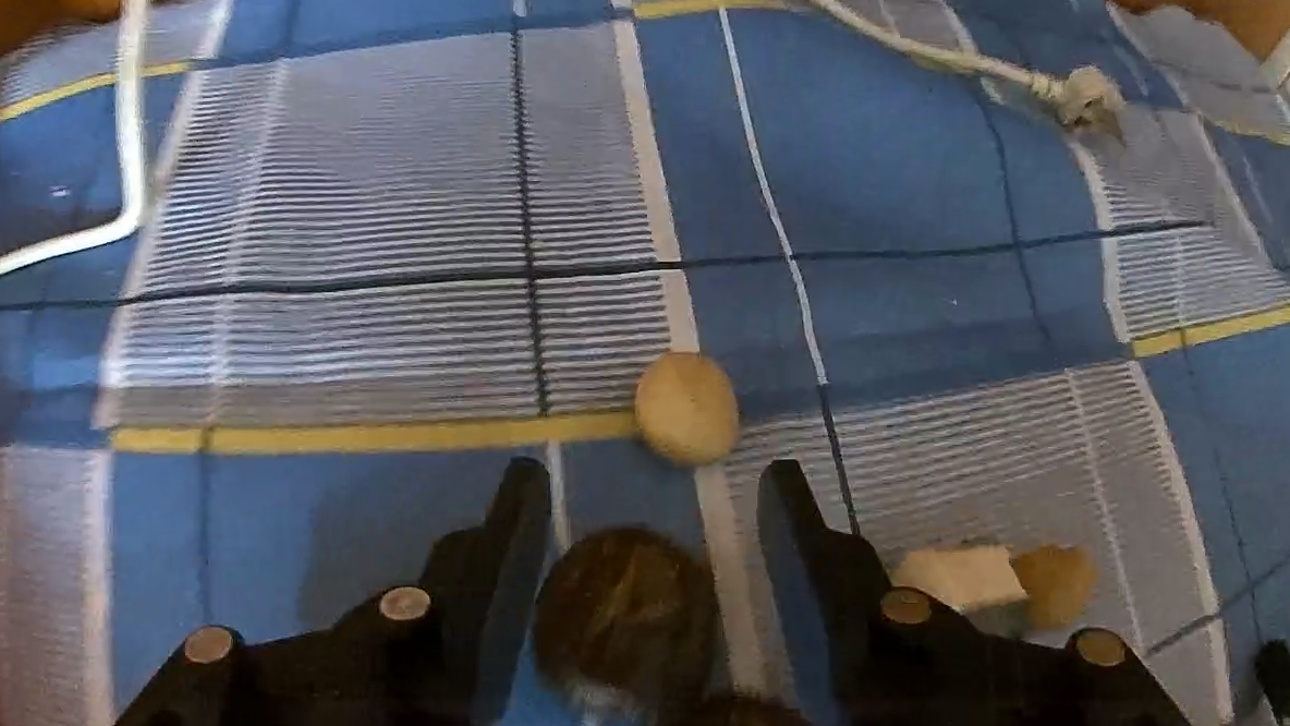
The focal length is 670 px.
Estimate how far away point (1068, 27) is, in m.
0.315
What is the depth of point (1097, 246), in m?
0.213
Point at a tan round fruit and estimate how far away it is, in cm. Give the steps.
Position in the image: (686, 410)
Edge pixels: (686, 351), (686, 467)
Apparent span = 467 - 351 = 116 px
Real span ≈ 2.9 cm
Depth = focal length × real span / apparent span = 670 × 2.9 / 116 = 16.8 cm
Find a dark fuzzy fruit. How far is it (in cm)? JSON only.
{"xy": [624, 620], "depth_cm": 13.1}
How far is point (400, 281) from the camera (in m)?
0.183
